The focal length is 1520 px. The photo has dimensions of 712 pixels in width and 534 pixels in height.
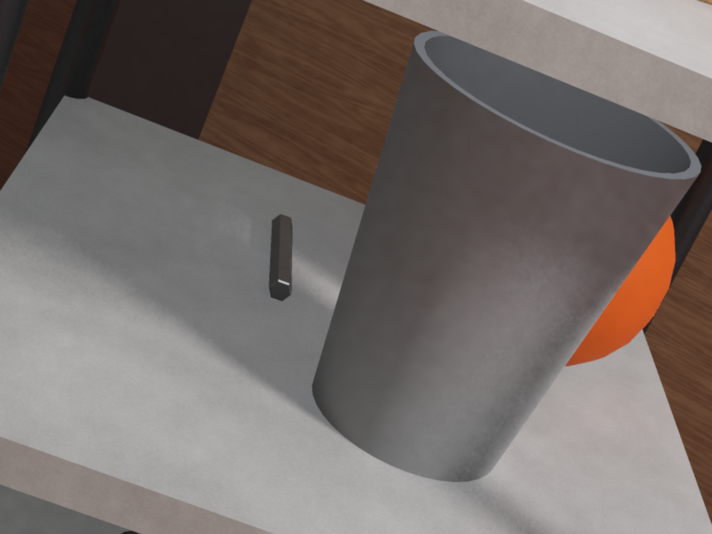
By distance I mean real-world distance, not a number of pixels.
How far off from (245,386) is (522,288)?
3.40 inches

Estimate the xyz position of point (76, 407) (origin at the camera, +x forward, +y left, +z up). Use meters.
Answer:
(0.378, 0.070, -0.035)

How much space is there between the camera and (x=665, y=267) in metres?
0.487

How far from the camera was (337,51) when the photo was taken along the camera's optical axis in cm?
307.3

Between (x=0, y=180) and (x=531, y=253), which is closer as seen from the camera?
(x=531, y=253)

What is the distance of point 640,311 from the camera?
0.485 metres

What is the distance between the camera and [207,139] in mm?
3227

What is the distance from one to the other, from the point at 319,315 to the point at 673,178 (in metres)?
0.142

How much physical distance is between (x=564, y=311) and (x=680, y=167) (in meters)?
0.053

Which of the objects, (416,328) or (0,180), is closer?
(416,328)

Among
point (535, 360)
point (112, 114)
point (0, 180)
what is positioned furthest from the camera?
point (0, 180)

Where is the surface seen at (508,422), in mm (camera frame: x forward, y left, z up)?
(414, -42, -42)

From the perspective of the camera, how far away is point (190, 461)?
0.377 metres

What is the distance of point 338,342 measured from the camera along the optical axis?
418 mm

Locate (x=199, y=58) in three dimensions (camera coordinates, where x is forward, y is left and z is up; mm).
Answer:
(2653, 273, 364)

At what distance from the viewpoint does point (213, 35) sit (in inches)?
103.83

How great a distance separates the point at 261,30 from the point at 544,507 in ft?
9.060

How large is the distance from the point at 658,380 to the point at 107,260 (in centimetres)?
20.9

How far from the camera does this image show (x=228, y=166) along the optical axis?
1.856 ft

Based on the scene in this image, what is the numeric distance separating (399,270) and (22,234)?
0.124 metres

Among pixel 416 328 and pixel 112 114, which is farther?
pixel 112 114

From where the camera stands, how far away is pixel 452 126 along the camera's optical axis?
14.79 inches

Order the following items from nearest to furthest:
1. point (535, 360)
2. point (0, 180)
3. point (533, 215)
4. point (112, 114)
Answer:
point (533, 215), point (535, 360), point (112, 114), point (0, 180)
